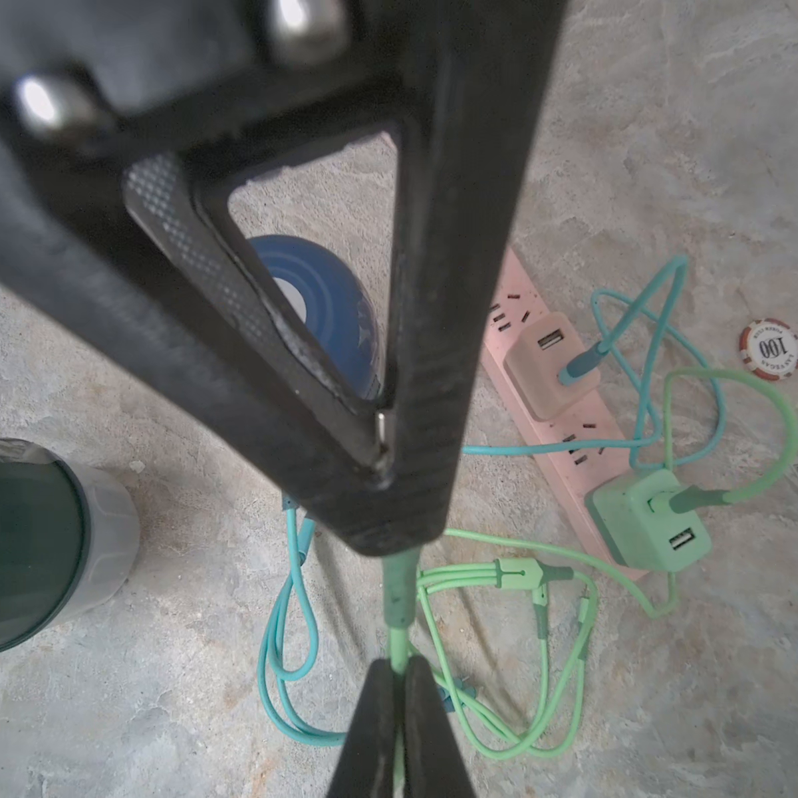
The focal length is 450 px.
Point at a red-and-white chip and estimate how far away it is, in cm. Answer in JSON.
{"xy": [768, 339], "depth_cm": 30.5}
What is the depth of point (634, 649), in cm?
26.3
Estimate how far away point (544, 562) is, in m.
0.272
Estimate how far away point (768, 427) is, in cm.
29.4
